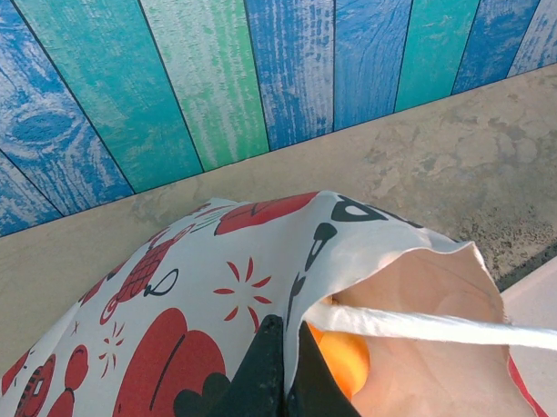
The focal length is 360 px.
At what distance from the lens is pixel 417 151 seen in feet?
1.465

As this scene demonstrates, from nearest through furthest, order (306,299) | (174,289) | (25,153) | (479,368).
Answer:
(306,299) < (479,368) < (174,289) < (25,153)

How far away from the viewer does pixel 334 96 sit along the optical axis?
1.512ft

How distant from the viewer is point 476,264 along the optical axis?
0.327ft

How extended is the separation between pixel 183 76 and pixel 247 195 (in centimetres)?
15.0

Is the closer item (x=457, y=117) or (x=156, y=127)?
(x=156, y=127)

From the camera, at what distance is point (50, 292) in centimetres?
37.9

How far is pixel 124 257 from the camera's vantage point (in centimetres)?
39.8

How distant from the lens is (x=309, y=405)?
0.179 ft

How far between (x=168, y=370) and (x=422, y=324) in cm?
8.3

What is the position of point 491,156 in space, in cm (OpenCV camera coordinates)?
(26.1, -6.3, 42.9)

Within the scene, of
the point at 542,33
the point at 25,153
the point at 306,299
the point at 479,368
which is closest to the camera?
the point at 306,299

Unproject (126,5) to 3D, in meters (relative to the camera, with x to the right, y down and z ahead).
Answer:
(-0.136, -0.181, 0.315)

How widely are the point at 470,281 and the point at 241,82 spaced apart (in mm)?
358

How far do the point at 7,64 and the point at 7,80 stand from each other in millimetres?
17

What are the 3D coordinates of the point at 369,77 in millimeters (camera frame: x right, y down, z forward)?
(118, -169, 456)

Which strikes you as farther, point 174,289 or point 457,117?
point 457,117

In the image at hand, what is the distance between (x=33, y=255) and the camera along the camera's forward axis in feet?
1.344

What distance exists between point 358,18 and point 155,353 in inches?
15.65

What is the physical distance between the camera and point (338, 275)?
0.264 feet

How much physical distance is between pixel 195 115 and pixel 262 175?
0.107 m

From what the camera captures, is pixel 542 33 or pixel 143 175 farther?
pixel 542 33

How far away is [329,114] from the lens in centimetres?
48.0
